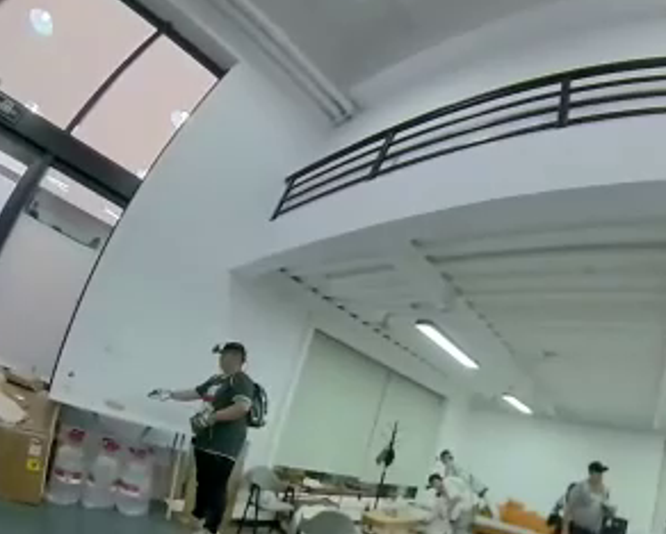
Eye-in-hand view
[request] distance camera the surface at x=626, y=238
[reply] 1.64 meters
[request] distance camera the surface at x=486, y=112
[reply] 2.37 meters
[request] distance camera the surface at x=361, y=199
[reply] 2.58 meters
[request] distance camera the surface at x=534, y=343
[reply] 3.36 meters
